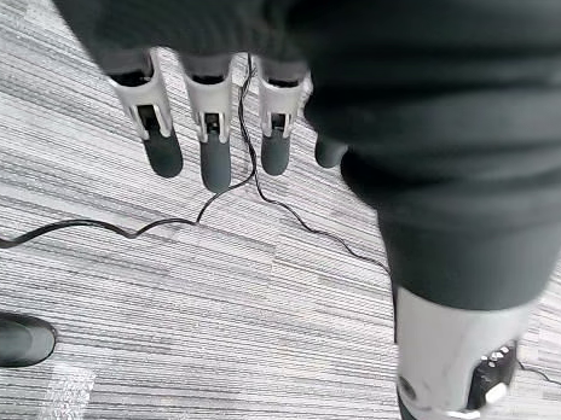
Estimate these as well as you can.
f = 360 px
Q1. Camera-to-spot at (524,348) range? Reply in plain English.
A1. The spot at (524,348) has a depth from the camera of 110.0 cm.

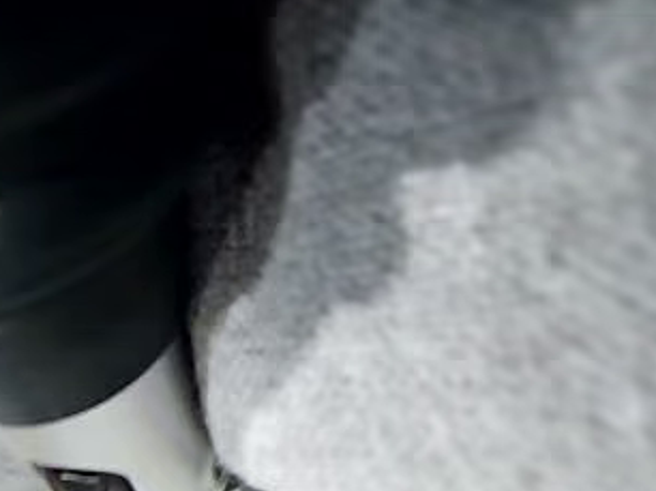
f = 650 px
Q2. Camera-to-spot at (260,311) range? Reply in plain English.
A2. The spot at (260,311) has a depth from the camera of 7.4 cm.

